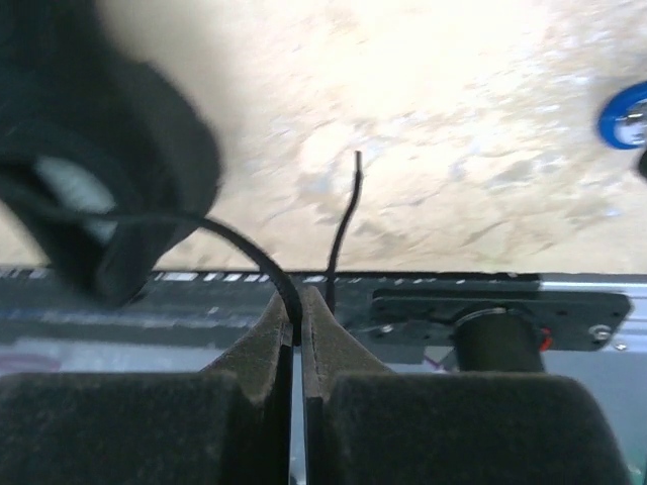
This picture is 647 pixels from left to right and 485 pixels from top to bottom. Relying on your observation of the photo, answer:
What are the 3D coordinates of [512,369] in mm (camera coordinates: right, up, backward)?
(132, -90, -313)

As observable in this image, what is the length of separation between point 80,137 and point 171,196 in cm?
5.9

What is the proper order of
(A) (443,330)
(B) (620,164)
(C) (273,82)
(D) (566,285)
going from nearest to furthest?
(C) (273,82) < (B) (620,164) < (D) (566,285) < (A) (443,330)

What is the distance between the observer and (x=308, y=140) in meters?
0.269

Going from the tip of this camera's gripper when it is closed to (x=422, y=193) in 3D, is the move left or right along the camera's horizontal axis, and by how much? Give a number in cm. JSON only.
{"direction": "right", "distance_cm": 7.3}

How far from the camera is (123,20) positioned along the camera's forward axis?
22.3 cm

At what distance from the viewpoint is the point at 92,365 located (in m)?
0.489

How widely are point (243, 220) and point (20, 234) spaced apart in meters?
0.192

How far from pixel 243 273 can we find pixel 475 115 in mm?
212

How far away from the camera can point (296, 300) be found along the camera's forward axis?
0.125 meters

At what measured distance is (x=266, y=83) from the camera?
0.244 metres

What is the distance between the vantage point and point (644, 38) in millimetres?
218

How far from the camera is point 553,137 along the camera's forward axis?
0.849ft

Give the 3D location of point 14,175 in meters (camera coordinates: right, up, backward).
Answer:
(-0.135, 0.029, -0.184)

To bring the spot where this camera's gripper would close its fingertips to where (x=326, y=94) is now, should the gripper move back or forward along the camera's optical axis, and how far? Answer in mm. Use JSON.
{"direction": "forward", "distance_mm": 98}

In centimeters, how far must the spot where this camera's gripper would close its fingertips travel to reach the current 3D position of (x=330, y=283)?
20.8

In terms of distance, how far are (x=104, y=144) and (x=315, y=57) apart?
11.6cm

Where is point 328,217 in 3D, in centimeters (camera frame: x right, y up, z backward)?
(0.3, 1.7, -31.4)

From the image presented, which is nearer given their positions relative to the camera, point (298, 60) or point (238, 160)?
point (298, 60)

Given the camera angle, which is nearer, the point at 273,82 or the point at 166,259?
the point at 273,82

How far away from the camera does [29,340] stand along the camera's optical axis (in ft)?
1.501

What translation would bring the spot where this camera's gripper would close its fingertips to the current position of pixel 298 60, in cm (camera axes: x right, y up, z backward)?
(-0.4, 11.5, -8.5)

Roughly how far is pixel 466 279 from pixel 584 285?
3.49 inches

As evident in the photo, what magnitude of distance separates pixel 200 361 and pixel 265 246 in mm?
194

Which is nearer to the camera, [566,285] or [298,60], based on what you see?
[298,60]

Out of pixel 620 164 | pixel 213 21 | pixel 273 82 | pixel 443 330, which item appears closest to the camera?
pixel 213 21

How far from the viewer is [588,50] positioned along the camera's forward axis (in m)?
0.223
